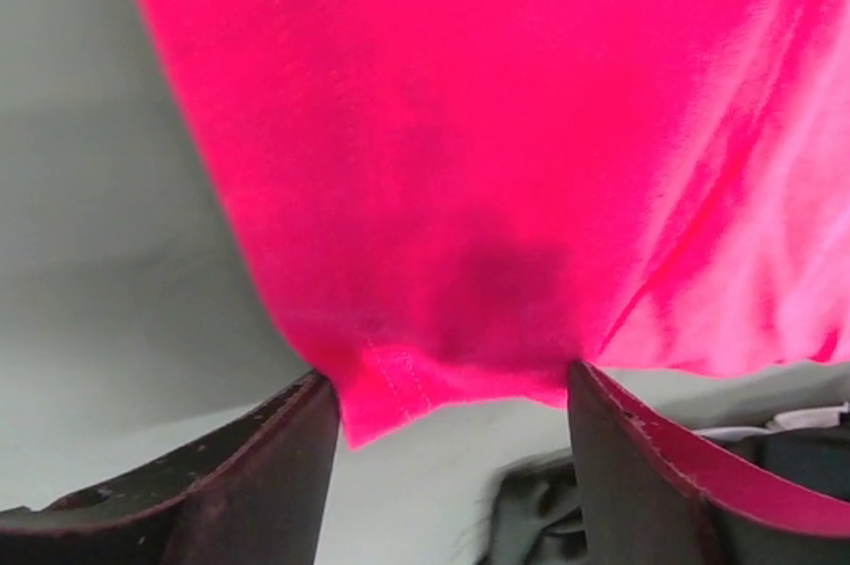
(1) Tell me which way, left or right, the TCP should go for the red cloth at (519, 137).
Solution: right
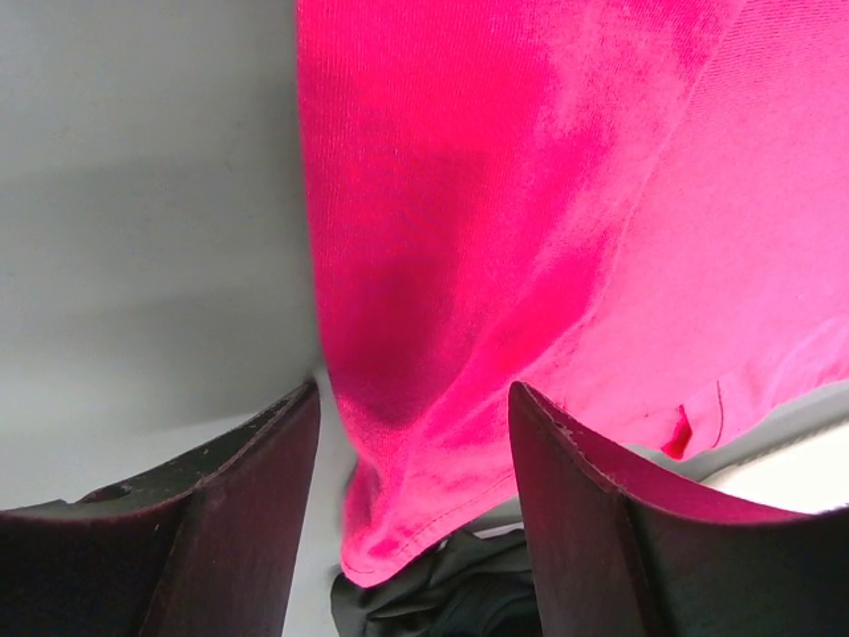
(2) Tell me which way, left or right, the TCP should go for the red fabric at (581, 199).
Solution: right
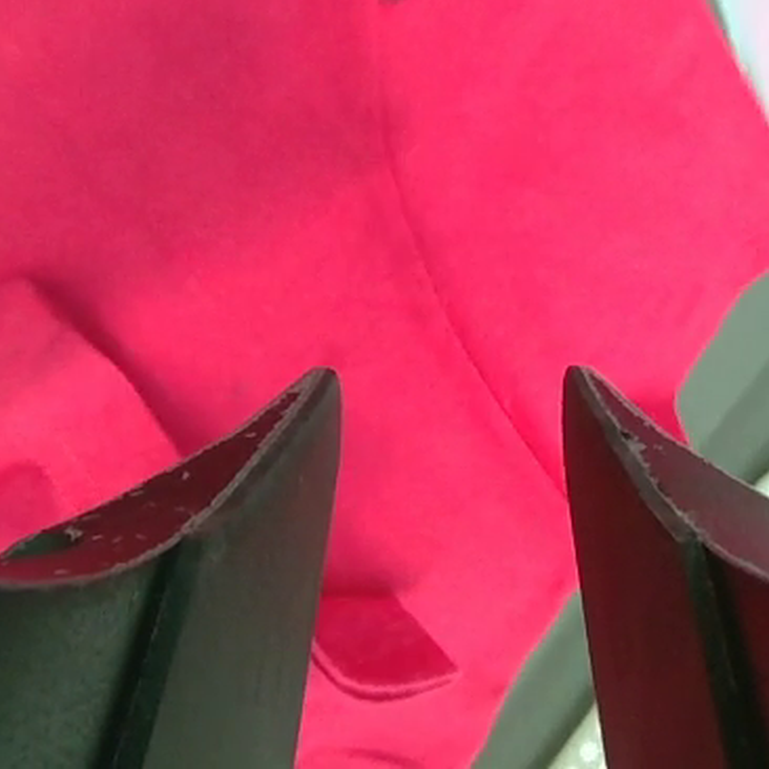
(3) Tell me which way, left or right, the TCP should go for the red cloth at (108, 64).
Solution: left
